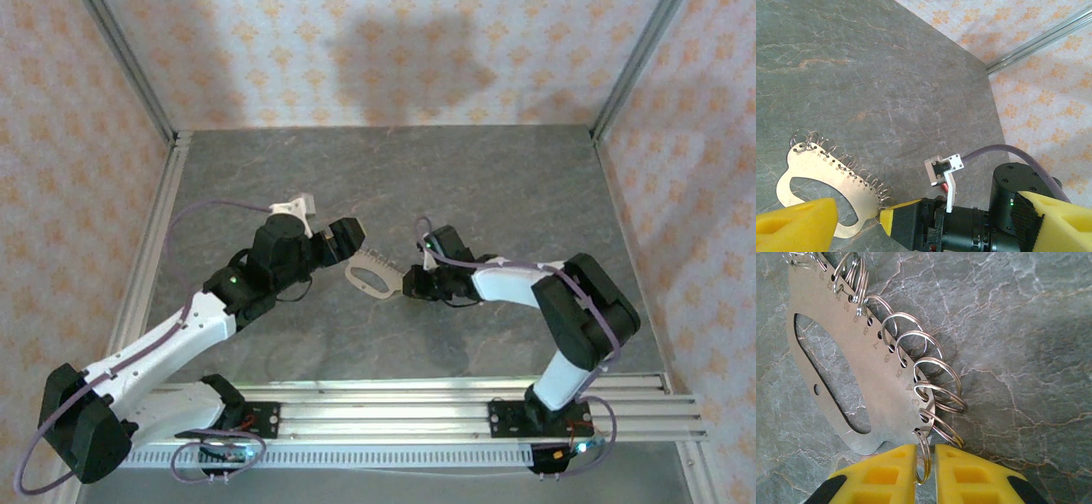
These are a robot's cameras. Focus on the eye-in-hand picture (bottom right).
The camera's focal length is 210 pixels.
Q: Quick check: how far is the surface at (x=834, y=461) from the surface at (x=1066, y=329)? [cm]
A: approx 15.2 cm
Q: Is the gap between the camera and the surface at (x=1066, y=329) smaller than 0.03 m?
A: no
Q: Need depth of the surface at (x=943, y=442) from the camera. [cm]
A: 9.3 cm.
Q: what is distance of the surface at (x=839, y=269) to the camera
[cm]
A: Maybe 11.2 cm.
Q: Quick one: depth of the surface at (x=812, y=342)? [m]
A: Roughly 0.141 m.
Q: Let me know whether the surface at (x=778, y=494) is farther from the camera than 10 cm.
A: yes
